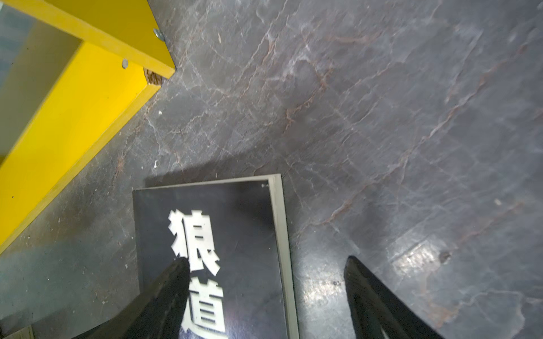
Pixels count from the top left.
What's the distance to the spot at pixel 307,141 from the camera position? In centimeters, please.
12.9 centimetres.
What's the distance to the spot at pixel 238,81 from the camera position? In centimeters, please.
14.9 centimetres.
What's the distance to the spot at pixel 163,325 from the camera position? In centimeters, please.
7.8 centimetres.
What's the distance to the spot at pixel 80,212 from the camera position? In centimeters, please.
23.7 centimetres.
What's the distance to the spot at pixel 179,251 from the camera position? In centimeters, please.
15.7 centimetres.
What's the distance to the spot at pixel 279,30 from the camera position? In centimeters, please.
13.6 centimetres.
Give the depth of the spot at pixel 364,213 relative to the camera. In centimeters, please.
11.7 centimetres.
